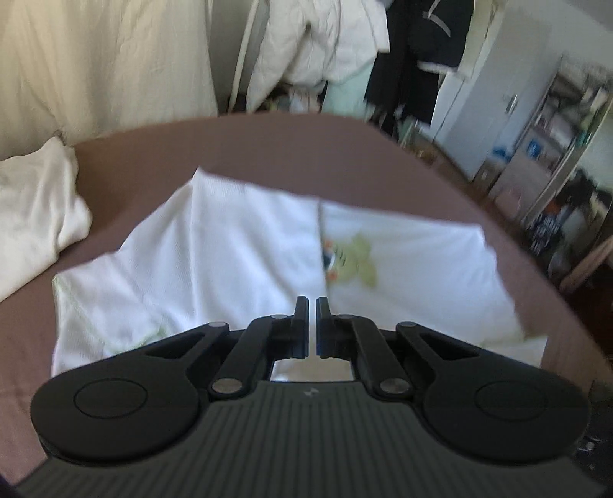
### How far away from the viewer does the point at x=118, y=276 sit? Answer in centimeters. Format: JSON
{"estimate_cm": 26.3}

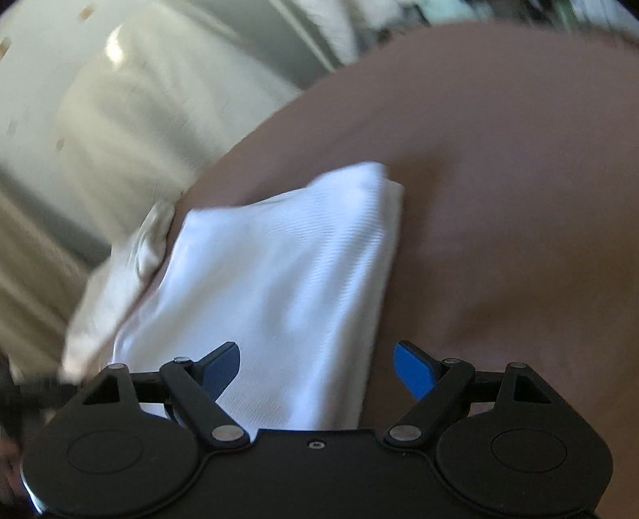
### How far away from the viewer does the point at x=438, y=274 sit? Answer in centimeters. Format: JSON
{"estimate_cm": 17.7}

